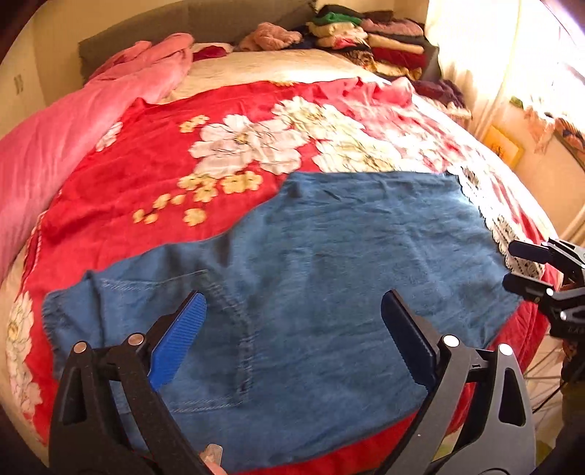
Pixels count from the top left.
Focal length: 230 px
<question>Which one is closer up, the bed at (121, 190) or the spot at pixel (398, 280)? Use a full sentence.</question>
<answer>The bed at (121, 190) and the spot at pixel (398, 280) differ in depth, and the closer of them is the spot at pixel (398, 280).</answer>
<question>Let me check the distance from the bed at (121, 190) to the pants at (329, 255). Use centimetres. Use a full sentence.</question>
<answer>The actual distance between the bed at (121, 190) and the pants at (329, 255) is close to 27.5 centimeters.</answer>
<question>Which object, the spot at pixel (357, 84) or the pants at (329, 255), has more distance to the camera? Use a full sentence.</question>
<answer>Given the spot at pixel (357, 84) and the pants at (329, 255), the farther one from the lens is the spot at pixel (357, 84).</answer>
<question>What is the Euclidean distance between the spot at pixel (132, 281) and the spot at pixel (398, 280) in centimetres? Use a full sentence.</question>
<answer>The 3D distance between the spot at pixel (132, 281) and the spot at pixel (398, 280) comes to 21.2 centimeters.</answer>
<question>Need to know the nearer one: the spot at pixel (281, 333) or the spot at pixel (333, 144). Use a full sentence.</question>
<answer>Between the spot at pixel (333, 144) and the spot at pixel (281, 333), the nearer to the camera turns out to be the spot at pixel (281, 333).</answer>
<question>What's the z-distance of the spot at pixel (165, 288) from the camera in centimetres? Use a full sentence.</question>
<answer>Relative to the camera, the spot at pixel (165, 288) sits at a depth of 14.9 centimeters.</answer>
